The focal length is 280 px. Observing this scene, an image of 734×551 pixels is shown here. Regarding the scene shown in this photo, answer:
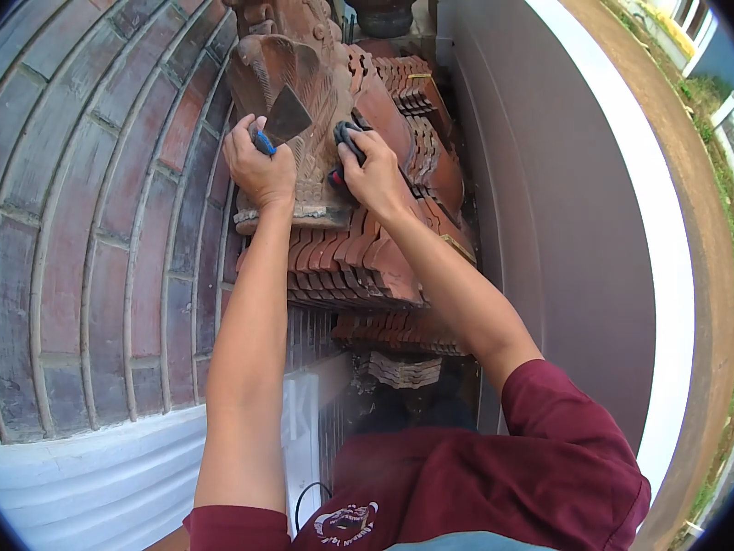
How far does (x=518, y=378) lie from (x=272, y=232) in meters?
0.314

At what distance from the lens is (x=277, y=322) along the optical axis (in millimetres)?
284

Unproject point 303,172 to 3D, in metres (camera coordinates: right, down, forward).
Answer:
(-0.091, -0.148, 0.381)

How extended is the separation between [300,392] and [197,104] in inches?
26.05

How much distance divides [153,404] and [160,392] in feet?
0.071

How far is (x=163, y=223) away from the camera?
0.300 metres

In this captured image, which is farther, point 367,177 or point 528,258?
point 528,258

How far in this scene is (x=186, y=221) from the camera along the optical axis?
34.5 cm

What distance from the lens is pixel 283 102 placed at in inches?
9.01

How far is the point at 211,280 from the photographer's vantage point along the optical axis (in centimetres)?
41.0

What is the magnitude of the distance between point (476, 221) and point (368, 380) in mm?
928

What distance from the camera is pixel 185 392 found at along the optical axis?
1.065 feet

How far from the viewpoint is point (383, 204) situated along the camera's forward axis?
344mm

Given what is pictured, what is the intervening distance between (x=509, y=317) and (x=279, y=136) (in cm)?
33.7

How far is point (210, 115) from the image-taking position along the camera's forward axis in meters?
0.361

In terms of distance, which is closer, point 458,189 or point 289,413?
point 289,413

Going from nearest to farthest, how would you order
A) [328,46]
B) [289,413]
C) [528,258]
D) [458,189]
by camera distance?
[328,46]
[289,413]
[528,258]
[458,189]

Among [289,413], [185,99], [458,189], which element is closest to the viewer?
[185,99]

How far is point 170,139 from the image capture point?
28.5 cm

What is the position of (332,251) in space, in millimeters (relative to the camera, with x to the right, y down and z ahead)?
(-57, -40, 468)

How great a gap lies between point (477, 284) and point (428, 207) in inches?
19.29

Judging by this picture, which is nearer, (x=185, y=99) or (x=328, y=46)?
(x=185, y=99)

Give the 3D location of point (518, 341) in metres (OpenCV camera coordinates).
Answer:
(0.179, 0.079, 0.294)
